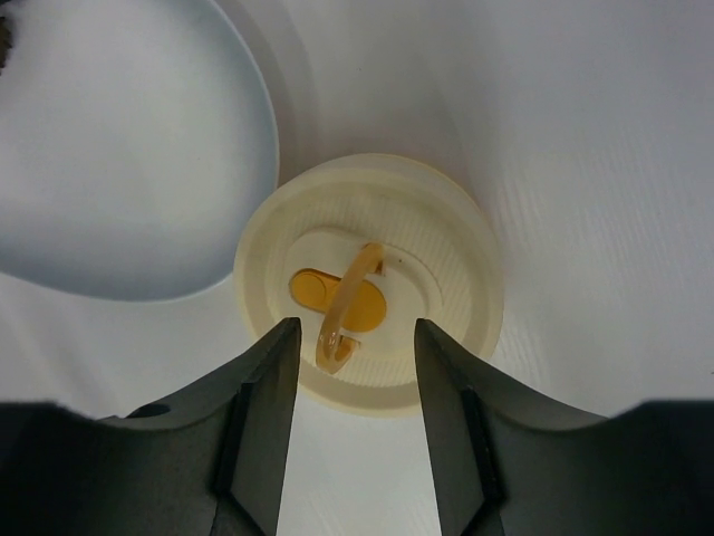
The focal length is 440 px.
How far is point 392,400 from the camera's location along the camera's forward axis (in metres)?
0.199

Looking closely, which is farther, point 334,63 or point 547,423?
point 334,63

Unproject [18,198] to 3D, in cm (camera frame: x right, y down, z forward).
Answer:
(-21.3, -4.6, 26.8)

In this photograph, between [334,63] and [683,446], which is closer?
[683,446]

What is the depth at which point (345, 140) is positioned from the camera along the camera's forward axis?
228mm

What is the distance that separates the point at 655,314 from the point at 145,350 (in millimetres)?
309

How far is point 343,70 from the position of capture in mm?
218

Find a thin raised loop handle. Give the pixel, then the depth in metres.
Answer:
[341,299], 0.160 metres

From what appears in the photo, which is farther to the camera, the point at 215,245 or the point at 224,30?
the point at 215,245

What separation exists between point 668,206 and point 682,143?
0.029m

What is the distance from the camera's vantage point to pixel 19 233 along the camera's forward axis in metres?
0.267

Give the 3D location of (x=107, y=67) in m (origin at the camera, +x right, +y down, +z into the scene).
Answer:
(-0.139, -0.112, 0.236)

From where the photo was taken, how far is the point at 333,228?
174 mm

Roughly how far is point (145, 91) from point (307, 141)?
0.307ft

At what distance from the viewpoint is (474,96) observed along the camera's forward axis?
0.690 feet

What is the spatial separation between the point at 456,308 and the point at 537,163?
0.091 metres

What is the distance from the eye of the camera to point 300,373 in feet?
0.678

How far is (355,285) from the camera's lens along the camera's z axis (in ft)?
0.531
